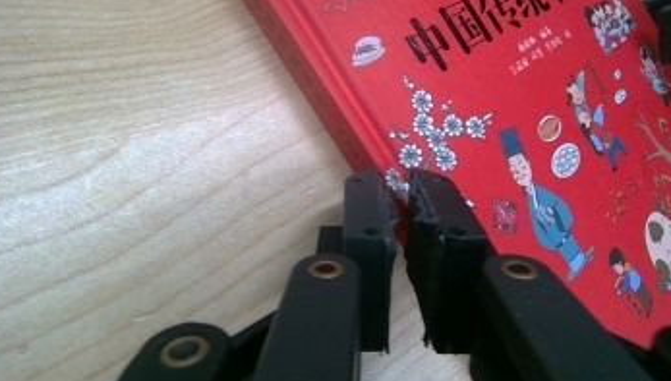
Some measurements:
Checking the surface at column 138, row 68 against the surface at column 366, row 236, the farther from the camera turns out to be the surface at column 138, row 68.
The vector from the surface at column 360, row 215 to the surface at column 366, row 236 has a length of 0.007 meters.
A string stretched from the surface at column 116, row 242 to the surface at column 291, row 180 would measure 0.042 meters.
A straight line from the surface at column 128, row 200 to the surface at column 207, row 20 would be 0.051 meters long.
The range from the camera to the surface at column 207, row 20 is 0.111 meters.
